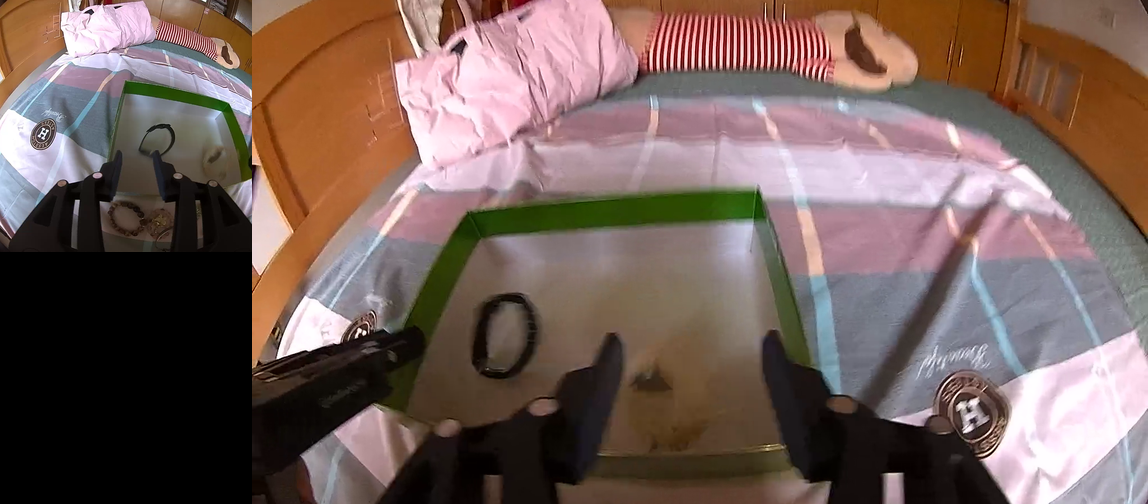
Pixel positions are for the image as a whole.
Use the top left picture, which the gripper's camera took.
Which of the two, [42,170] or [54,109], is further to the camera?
[54,109]

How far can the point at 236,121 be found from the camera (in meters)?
0.194

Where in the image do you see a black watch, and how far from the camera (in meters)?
[158,139], 0.243 meters

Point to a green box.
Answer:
(175, 92)

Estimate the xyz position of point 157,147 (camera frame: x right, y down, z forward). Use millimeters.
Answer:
(64, 44, 233)

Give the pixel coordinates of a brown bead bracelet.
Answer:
[125, 219]

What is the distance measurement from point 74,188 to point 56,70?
460 mm

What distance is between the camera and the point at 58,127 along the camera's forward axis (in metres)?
0.240

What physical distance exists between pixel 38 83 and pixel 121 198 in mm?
440

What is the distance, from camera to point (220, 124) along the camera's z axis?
0.255m

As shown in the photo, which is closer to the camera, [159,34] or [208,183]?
[208,183]

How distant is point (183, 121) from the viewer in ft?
0.897

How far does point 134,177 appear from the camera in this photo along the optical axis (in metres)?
0.197

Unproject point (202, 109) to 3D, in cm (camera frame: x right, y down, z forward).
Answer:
(19.6, -4.2, 26.1)

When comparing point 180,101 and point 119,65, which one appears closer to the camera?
point 180,101

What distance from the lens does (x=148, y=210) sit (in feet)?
0.535

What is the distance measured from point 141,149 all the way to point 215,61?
0.938 m

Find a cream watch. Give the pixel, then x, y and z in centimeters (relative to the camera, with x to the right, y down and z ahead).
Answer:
(214, 160), at (20.4, 8.4, 21.3)

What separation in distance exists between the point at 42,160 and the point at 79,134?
0.344 ft

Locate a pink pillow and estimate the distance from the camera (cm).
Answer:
[105,25], 40.2 cm

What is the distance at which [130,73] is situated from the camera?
14.31 inches

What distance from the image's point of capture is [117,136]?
0.798 feet
